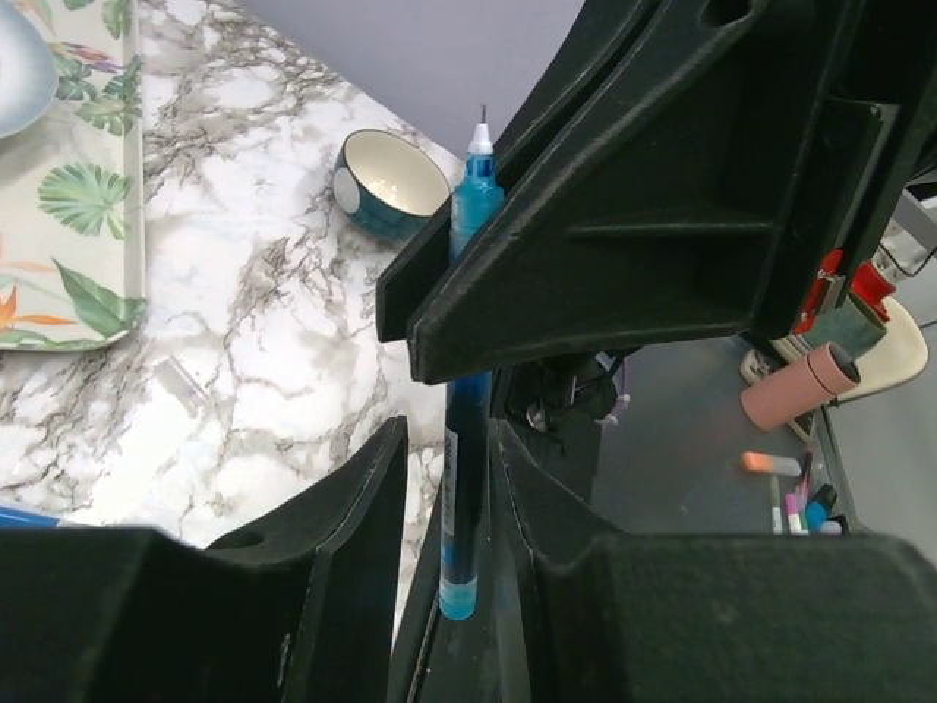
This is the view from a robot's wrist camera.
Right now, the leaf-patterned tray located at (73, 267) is 36.8 centimetres from the gripper tips.
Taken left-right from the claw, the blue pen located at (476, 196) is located 0.7 centimetres to the right.
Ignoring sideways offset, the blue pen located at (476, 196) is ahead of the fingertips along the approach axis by 0.5 centimetres.
